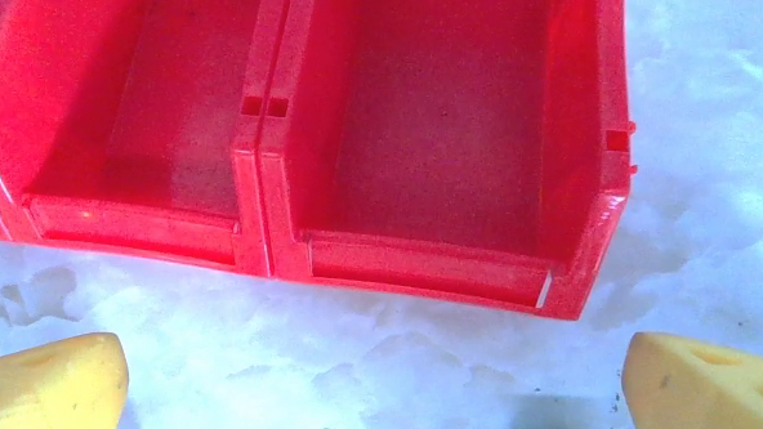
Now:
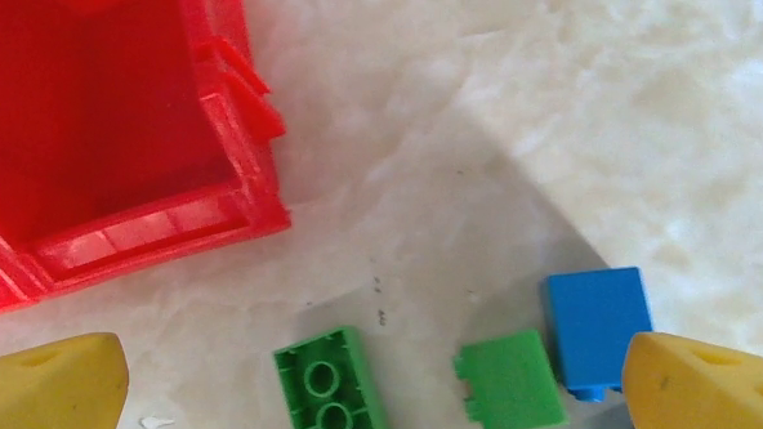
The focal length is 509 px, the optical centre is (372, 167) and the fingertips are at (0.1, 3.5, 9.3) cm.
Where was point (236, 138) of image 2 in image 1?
[604, 232]
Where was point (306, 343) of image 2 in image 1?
out of view
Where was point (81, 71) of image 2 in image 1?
[363, 37]
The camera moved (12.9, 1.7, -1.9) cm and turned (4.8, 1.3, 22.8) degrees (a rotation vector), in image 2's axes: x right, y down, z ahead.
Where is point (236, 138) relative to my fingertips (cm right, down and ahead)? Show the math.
Same point in image 1: (604, 232)
Lens distortion: small
Corrected for the turn = (604, 232) rotated by (-4.8, -1.3, -22.8) degrees = (607, 181)
Shift in x = 607 - 236 = 371 px
Pixels from centre = 607 - 372 = 235 px
Depth = (focal length * move right - pixels from centre * move ahead) / shift = (509 * 12.9 - 235 * (-1.9)) / 371 = (6566.1 - (-446.5)) / 371 = 7012.6 / 371 = 18.9 cm
Right of the camera = (x - centre x) * depth / focal length = (236 - 372) * 18.9 / 509 = -5.0 cm
Down from the camera = (y - centre y) * depth / focal length = (138 - 167) * 18.9 / 509 = -1.1 cm
Offset = (right, down, depth) - fingertips = (-5.0, -1.1, 18.9) - (0.1, 3.5, 9.3) = (-5.1, -4.6, 9.6) cm
Between the fingers? no
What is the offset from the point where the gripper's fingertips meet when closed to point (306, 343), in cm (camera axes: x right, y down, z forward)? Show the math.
Same point in image 1: out of view, so can't triangulate
Estimated depth ~ 20.3 cm
Right of the camera = (x - centre x) * depth / focal length = (306 - 372) * 20.3 / 509 = -2.6 cm
Down from the camera = (y - centre y) * depth / focal length = (343 - 167) * 20.3 / 509 = 7.0 cm
Offset = (right, down, depth) - fingertips = (-2.6, 7.0, 20.3) - (0.1, 3.5, 9.3) = (-2.7, 3.5, 11.0) cm
Between the fingers? no
